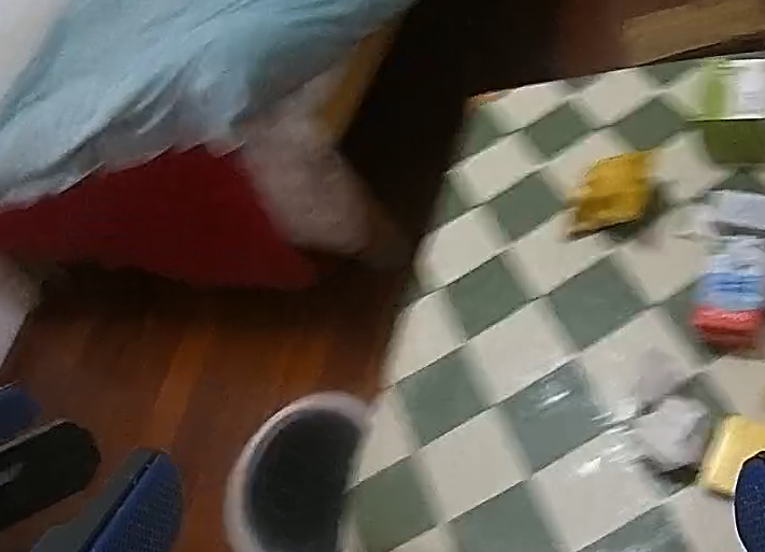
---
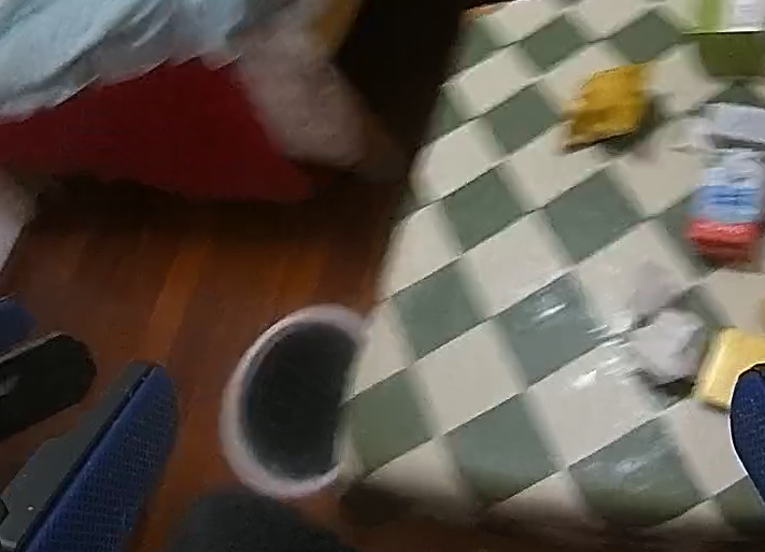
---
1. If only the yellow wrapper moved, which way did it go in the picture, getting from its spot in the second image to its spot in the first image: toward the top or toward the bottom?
toward the bottom
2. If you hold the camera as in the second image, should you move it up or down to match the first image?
up
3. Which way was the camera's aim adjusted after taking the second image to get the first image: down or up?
up
